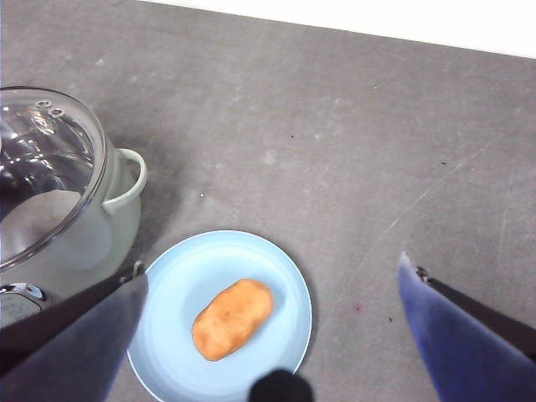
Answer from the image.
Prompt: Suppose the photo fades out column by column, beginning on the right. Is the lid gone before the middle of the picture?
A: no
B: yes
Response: A

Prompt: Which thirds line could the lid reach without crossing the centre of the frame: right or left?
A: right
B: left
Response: B

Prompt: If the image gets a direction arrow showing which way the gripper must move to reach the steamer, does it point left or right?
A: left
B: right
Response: A

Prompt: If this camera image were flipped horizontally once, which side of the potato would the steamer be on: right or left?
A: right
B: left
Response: A

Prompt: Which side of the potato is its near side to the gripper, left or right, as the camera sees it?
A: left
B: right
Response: B

